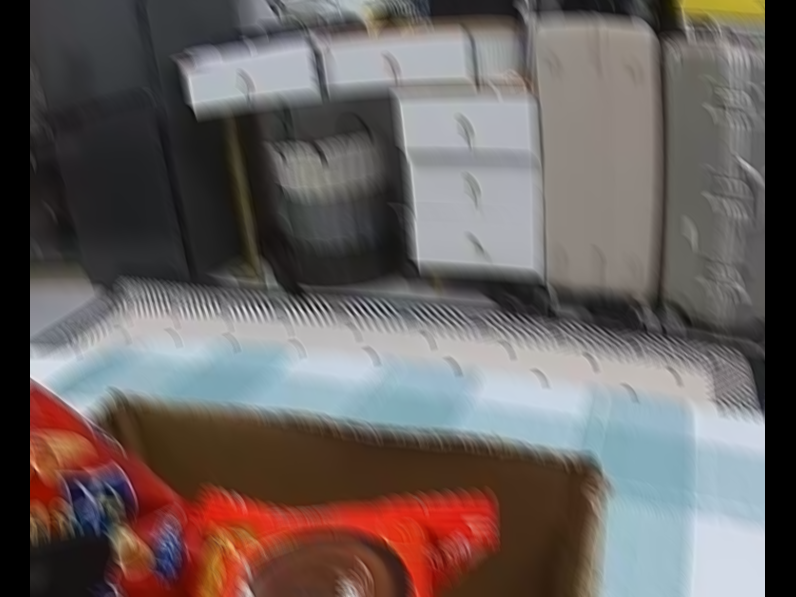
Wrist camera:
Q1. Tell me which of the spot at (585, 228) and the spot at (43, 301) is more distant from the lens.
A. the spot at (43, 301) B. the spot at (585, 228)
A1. A

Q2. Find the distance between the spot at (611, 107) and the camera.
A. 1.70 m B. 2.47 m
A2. A

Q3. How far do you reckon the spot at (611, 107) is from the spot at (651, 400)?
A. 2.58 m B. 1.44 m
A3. B

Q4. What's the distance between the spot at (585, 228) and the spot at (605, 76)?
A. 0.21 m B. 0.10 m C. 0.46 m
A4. C

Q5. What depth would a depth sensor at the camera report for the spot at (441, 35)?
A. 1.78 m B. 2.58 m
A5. A

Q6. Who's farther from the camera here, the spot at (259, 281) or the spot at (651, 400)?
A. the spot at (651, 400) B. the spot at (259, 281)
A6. B

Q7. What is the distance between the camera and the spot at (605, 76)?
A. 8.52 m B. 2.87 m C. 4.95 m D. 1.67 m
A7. D

